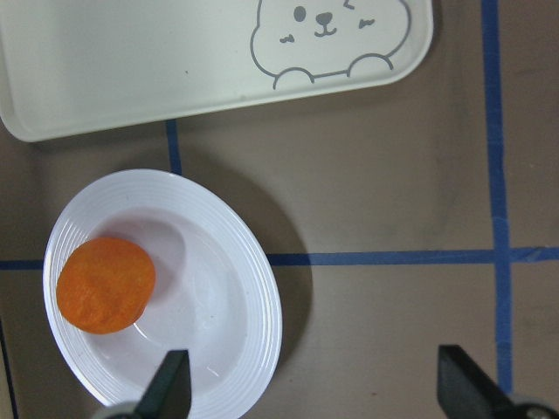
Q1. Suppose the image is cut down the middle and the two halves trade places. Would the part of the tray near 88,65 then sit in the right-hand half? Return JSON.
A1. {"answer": "yes"}

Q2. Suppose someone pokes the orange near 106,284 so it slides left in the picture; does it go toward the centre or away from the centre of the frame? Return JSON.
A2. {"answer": "away from the centre"}

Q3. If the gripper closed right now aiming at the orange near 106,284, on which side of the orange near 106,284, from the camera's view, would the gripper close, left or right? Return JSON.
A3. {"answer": "right"}

